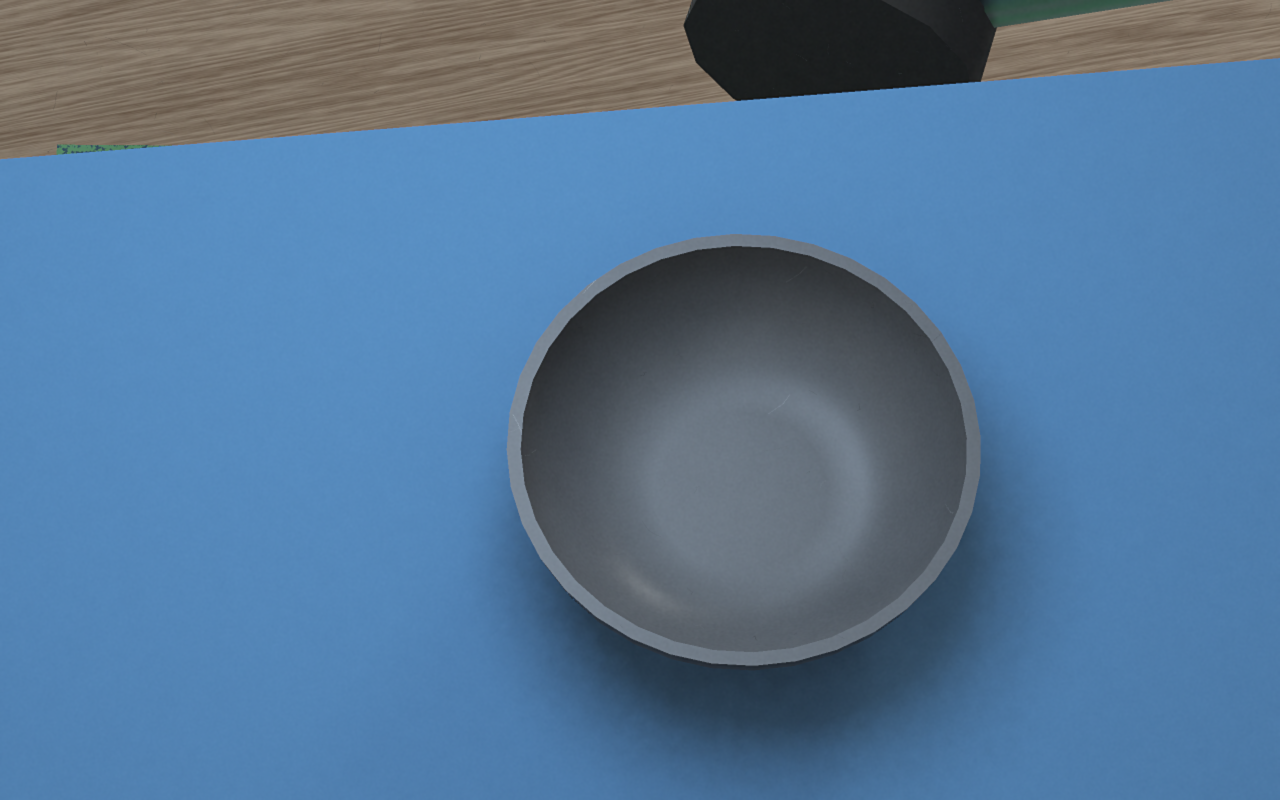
- Estimate the camera's range to the bowl at (743, 451). Give it in millimeters. Number only.
= 779
- Find the distance between the spot at pixel (149, 37) and the camera. Give it in millimeters. Number only.
= 2244
- Has the spot at pixel (1004, 567) got more than 2000 millimeters of space between it and the camera?
= no
